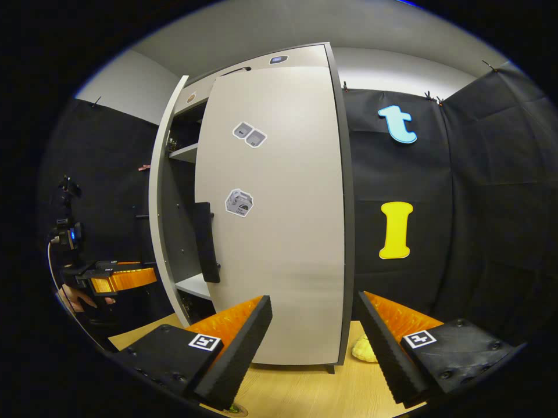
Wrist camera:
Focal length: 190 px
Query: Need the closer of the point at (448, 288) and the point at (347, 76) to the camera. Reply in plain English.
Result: It looks like the point at (448, 288) is nearer.
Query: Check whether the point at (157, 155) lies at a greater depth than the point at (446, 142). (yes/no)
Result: no
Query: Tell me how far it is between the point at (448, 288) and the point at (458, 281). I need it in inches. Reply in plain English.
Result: About 3.4 inches apart.
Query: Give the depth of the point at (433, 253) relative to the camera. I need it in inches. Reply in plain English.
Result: The point at (433, 253) sits about 25.9 inches away.
